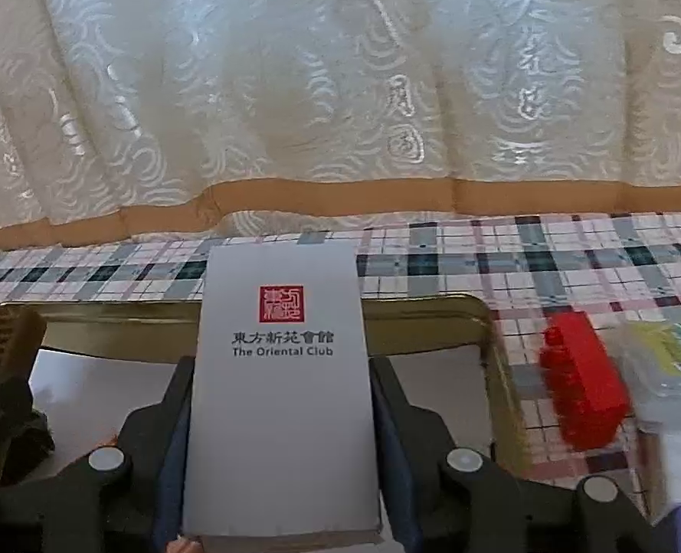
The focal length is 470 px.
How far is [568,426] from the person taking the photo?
0.19 m

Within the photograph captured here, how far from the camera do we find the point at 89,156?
1.141 feet

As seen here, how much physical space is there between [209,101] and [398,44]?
156mm

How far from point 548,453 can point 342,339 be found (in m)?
0.14

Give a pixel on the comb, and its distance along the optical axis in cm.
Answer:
[1, 341], 14.7 cm

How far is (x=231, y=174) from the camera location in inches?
14.93

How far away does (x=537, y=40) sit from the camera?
0.894 ft

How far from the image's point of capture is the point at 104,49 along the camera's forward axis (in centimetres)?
28.1

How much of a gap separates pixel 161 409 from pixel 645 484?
0.659 feet

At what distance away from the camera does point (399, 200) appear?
36.5cm

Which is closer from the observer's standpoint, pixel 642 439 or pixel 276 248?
pixel 276 248

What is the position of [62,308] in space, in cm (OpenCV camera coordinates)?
(-16.0, 2.1, 23.9)

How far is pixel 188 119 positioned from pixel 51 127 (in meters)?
0.12

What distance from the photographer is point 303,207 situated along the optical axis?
382 millimetres

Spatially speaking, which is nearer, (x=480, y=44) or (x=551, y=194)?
(x=480, y=44)

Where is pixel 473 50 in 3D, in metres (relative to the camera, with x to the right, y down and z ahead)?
(0.096, -0.153, 0.290)

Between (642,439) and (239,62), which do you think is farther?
(239,62)

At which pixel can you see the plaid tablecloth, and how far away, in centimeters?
(659,250), 30.0 centimeters

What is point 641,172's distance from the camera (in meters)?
0.33
